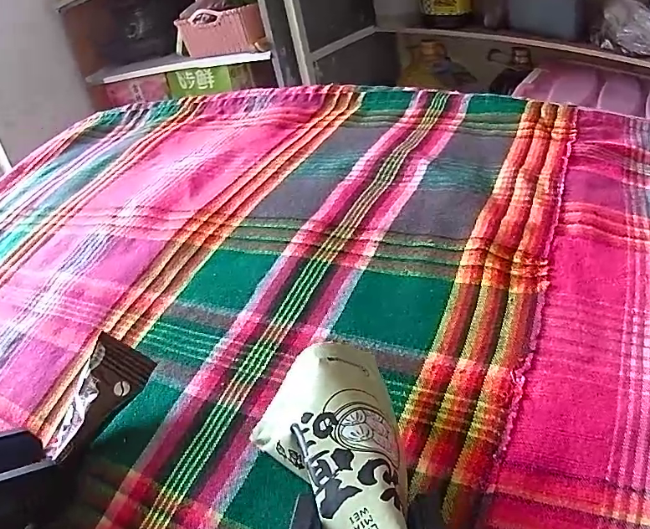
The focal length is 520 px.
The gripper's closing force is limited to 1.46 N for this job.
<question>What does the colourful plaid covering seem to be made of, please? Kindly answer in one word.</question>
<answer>Fabric</answer>
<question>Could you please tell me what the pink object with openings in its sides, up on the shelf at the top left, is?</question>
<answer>A pink basket</answer>
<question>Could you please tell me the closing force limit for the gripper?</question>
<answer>1.46 N</answer>
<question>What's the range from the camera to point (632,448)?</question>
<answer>11.8 cm.</answer>
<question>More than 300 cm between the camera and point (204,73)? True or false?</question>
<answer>False.</answer>
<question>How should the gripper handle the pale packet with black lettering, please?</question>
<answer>Grip it gently and keep it steady so that it isn't crushed or torn.</answer>
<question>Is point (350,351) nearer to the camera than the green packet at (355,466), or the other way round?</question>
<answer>The green packet at (355,466).</answer>
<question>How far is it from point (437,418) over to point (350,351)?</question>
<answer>3.2 cm.</answer>
